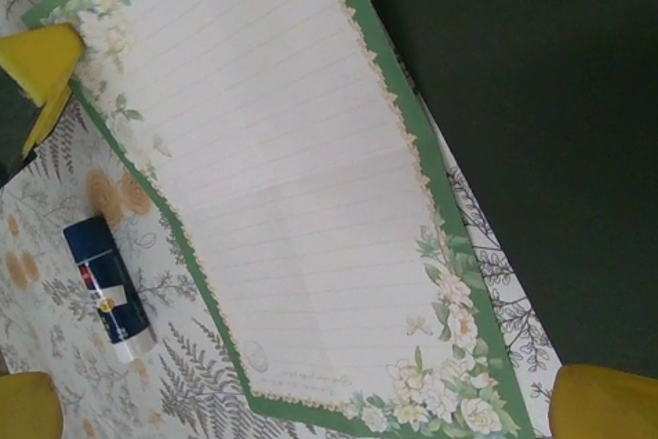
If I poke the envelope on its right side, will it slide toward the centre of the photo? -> yes
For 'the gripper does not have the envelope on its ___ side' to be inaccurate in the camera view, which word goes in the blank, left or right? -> right
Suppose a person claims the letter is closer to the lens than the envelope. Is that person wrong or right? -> wrong
